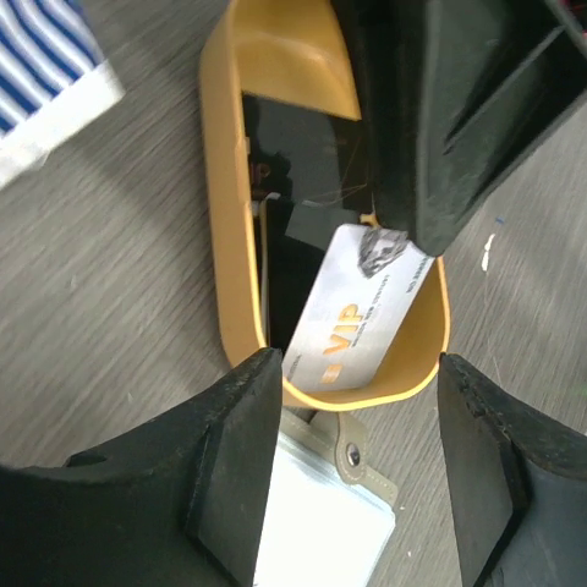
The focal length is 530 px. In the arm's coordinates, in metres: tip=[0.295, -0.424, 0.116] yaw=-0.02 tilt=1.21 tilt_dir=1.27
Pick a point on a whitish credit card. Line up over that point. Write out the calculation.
Whitish credit card: at (357, 305)
Where the gripper would land: (224, 384)
Error right in the picture ≈ 0.039 m
Error up in the picture ≈ 0.033 m
Picture right, in the arm's axes = (cos(yaw), sin(yaw)) = (cos(-0.02), sin(-0.02)) = (1.000, -0.020)
Picture up, in the arm's axes = (-sin(yaw), cos(yaw)) = (0.020, 1.000)
Move = error right × picture right + error up × picture up = 0.039 × (1.000, -0.020) + 0.033 × (0.020, 1.000) = (0.040, 0.032) m
Target = tip + move = (0.295, -0.424) + (0.040, 0.032) = (0.335, -0.392) m
Distance to move = √(0.040² + 0.032²) = 0.051 m
Lined up before moving (within 0.02 m)? 0.051 ≥ 0.02, so no
